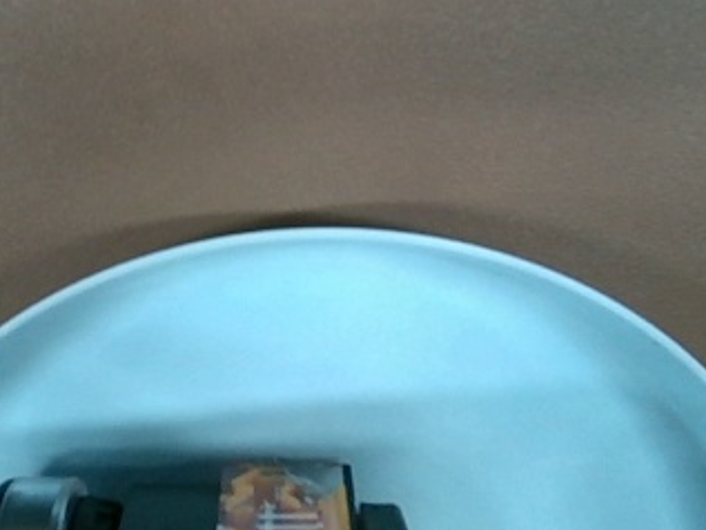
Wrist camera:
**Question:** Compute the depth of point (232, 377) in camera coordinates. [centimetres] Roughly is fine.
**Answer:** approx. 16 cm

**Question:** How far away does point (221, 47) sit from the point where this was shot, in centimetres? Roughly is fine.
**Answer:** approx. 14 cm

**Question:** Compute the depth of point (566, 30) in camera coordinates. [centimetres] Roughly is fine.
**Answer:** approx. 15 cm

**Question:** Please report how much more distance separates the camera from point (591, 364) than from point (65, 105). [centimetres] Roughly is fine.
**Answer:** approx. 2 cm

